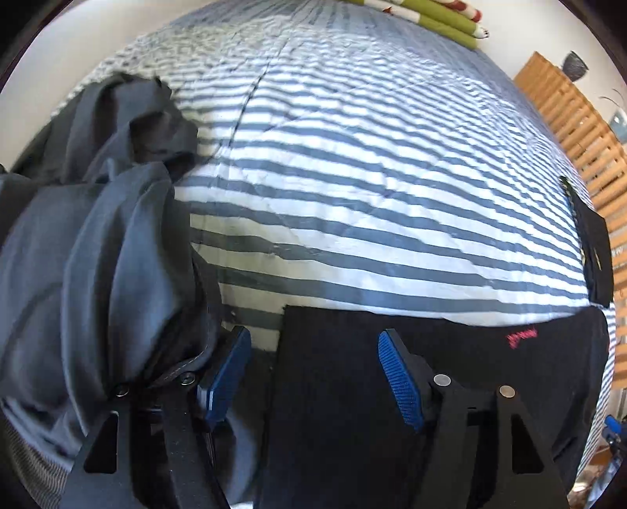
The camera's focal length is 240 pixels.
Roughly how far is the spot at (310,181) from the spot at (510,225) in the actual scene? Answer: 26.7 centimetres
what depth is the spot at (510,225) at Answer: 24.0 centimetres
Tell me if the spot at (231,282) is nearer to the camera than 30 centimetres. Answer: yes
